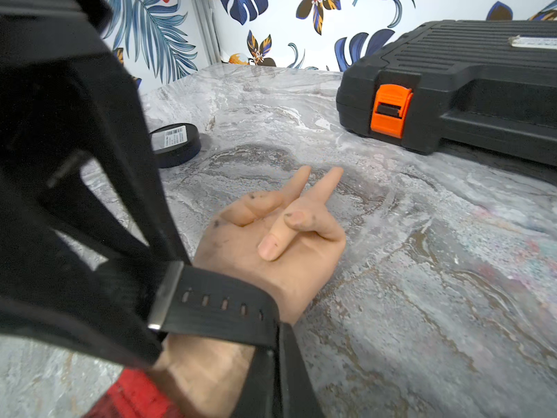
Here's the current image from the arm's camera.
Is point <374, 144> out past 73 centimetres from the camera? no
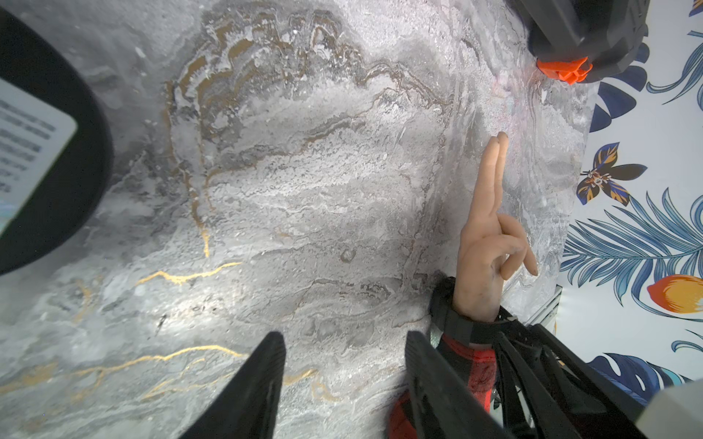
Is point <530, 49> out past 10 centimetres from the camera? yes
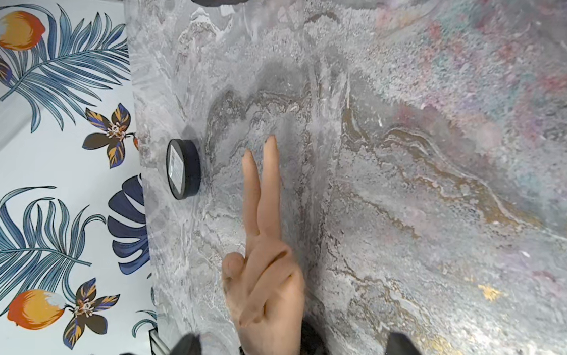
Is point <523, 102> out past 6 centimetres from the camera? yes
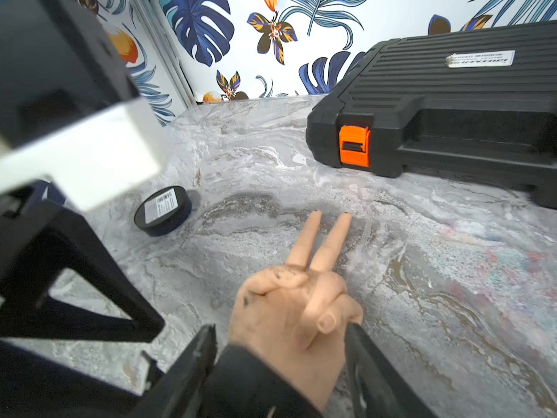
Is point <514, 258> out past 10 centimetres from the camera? yes
